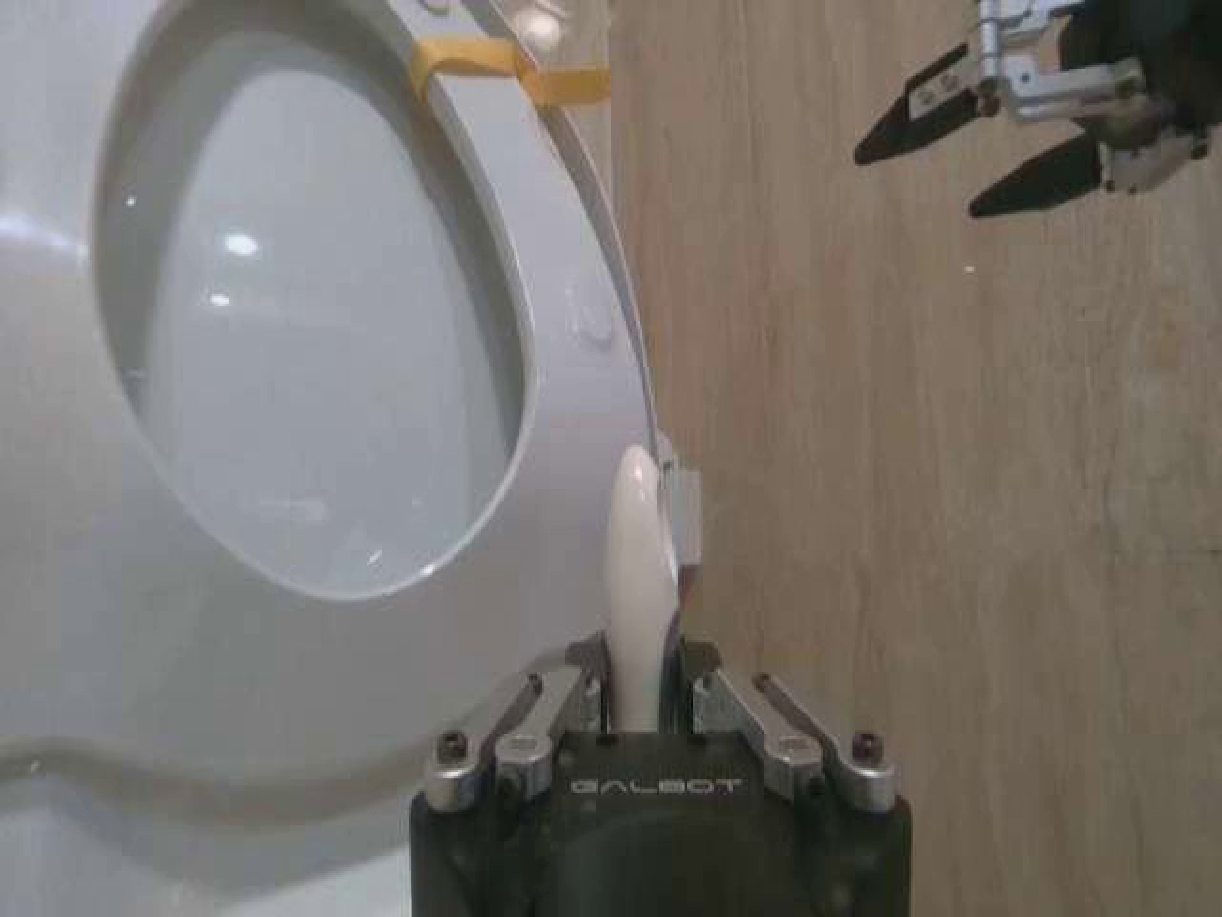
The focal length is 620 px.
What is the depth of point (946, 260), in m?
0.579
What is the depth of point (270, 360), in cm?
33.7
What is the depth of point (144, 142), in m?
0.305
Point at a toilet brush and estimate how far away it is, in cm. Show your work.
Position in the image: (634, 574)
Edge pixels: (608, 589), (678, 587)
Size in the image = sqrt((678 - 608)**2 + (589 - 587)**2) = 70 px
True size ~ 2.1 cm
Depth = focal length * true size / size in the image = 620 * 2.1 / 70 = 18.6 cm
